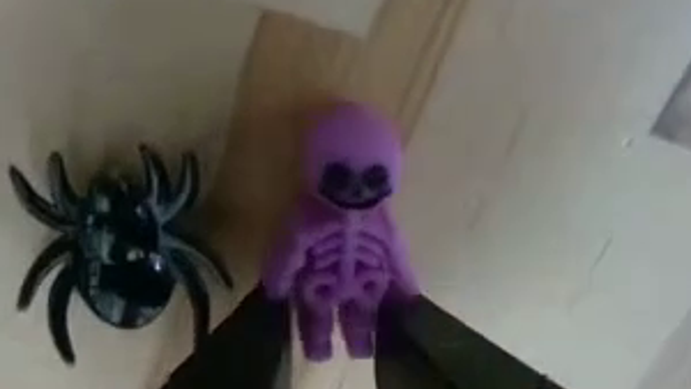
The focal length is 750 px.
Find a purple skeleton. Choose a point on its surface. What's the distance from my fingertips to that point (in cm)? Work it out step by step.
Where the fingertips would meet: at (345, 327), depth ≈ 10.9 cm
Purple skeleton: at (344, 238), depth ≈ 9.6 cm
Forward = object depth - fingertip depth = 9.6 - 10.9 = -1.3 cm
Right of the fingertips ≈ -0.1 cm
Down from the fingertips ≈ -1.4 cm
Straight-line distance = √(forward² + right² + down²) = √((-1.3)² + (-0.1)² + (-1.4)²) = 1.9 cm
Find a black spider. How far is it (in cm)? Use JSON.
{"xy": [114, 258], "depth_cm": 9.8}
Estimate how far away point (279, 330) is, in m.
0.089
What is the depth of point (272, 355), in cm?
8.1
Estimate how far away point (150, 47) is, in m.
0.090
